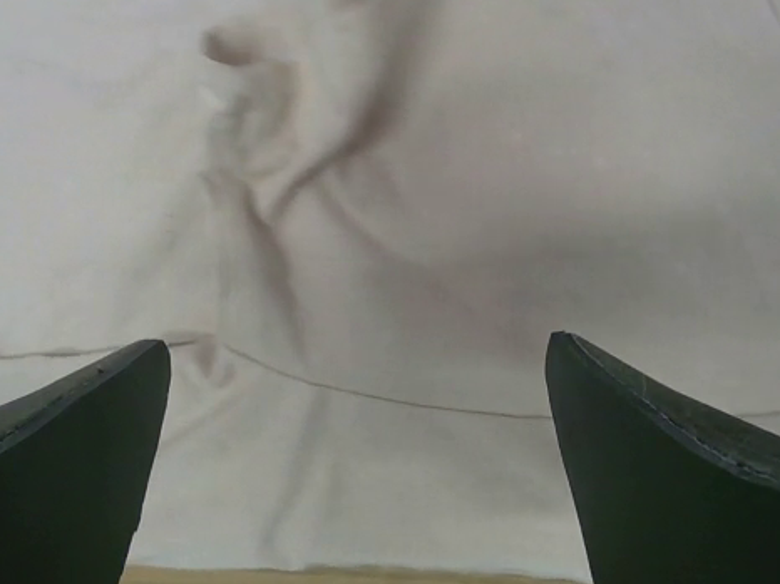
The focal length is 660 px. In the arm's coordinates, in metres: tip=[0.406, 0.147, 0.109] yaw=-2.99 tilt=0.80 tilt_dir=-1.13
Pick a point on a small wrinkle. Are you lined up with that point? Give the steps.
Small wrinkle: pixel (258, 129)
Going straight down, the gripper lands at: (424, 301)
Offset right in the image: about -0.055 m
Offset up in the image: about 0.057 m
Image right, in the arm's axes = (cos(yaw), sin(yaw)) = (cos(-2.99), sin(-2.99)) = (-0.989, -0.151)
Image up, in the arm's axes = (-sin(yaw), cos(yaw)) = (0.151, -0.989)
Move = offset right * image right + offset up * image up = -0.055 * (-0.989, -0.151) + 0.057 * (0.151, -0.989) = (0.063, -0.048) m
New position = tip + move = (0.406, 0.147) + (0.063, -0.048) = (0.469, 0.099) m
Distance to move = sqrt(0.063^2 + (-0.048)^2) = 0.079 m
Lined up (within 0.02 m)? 0.079 >= 0.02, so no
